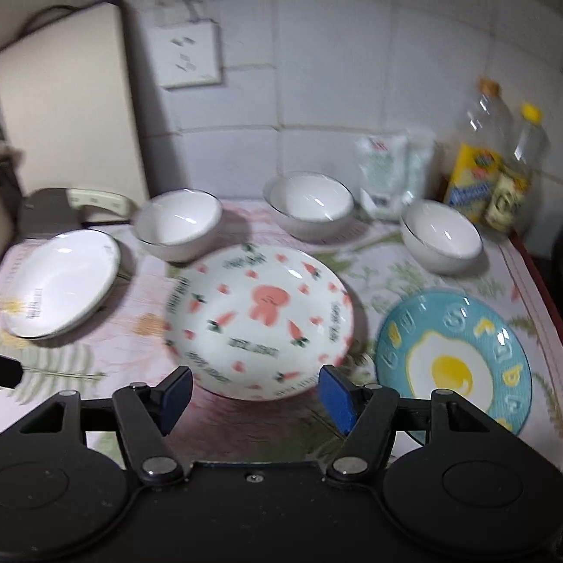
<question>In terms of the image's left and right, which way does the bowls at [177, 225] go to reach the egg plate at [453, 357]?
a: right b: left</question>
<answer>a</answer>
<question>To put the bunny plate at [258, 318] where the white plate at [61, 288] is, should it go right or left in the photo?
a: right b: left</question>
<answer>b</answer>
<question>If the fingers spread to 0.1 m, is the bunny plate at [258, 318] too wide for them?
a: Yes b: No</question>
<answer>a</answer>
<question>Looking from the bunny plate at [258, 318] in the image, is the bowls at [177, 225] up or down?
a: down b: up</question>
<answer>b</answer>
